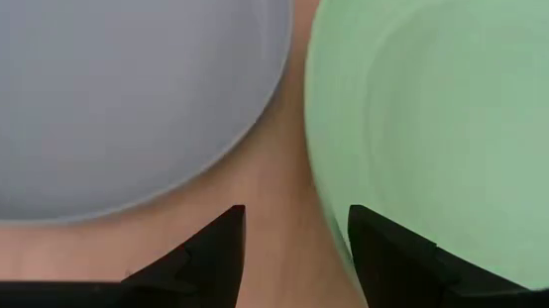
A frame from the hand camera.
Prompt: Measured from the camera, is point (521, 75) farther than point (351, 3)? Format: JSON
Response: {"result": true}

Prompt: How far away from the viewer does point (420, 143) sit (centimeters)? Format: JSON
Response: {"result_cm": 15.4}

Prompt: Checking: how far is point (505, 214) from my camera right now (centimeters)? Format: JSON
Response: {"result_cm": 15.8}

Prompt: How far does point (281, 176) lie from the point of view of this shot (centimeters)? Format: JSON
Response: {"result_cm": 14.3}

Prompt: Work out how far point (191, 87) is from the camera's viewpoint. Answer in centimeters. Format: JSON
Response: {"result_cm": 14.1}

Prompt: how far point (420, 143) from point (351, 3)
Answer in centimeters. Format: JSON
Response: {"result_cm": 7.2}

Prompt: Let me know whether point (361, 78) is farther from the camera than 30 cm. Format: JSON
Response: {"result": false}

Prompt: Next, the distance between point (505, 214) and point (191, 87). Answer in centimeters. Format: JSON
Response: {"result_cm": 16.1}

